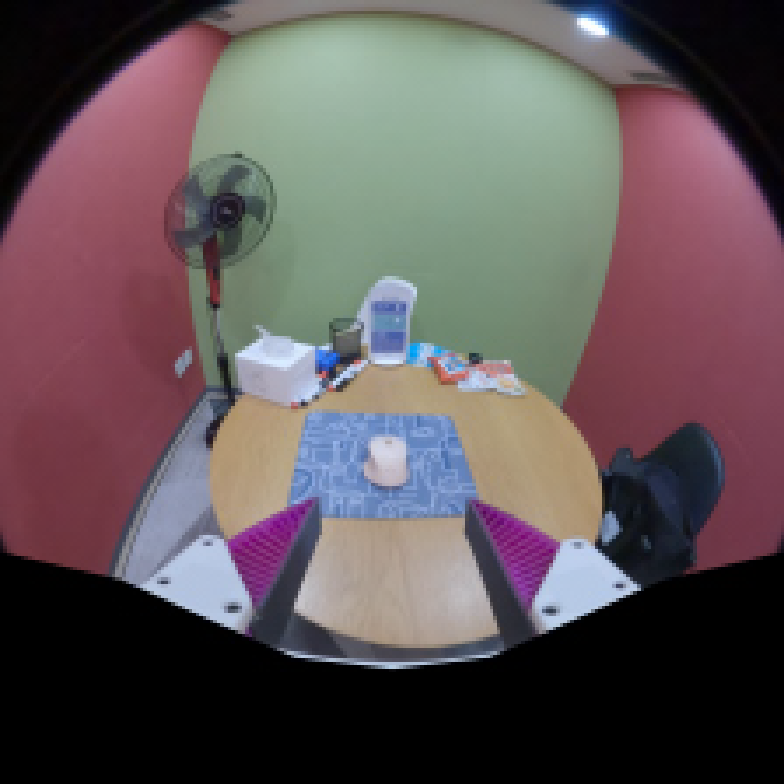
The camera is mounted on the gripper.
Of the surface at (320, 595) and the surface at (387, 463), the surface at (320, 595) is lower.
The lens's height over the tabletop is 38.7 cm.
